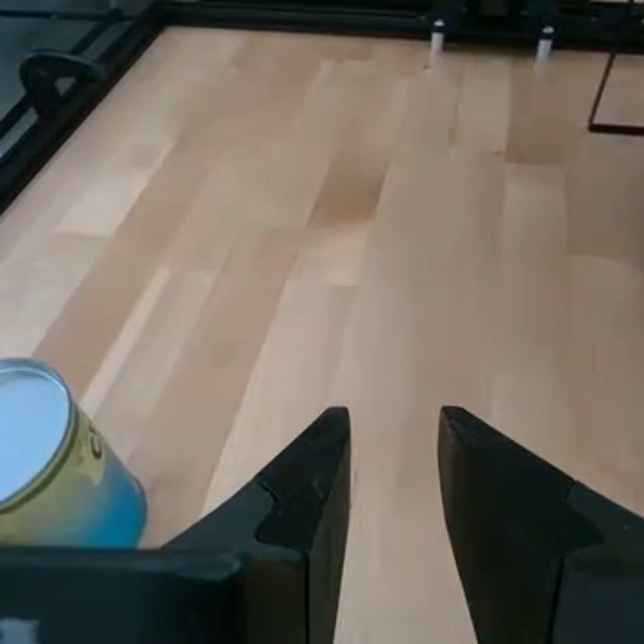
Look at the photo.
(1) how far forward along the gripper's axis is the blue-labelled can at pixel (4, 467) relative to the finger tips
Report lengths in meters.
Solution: 0.083
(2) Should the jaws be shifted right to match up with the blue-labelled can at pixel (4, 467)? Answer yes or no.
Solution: no
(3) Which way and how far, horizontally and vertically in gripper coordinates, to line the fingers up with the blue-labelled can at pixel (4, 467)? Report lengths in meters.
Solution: left: 0.132, down: 0.064
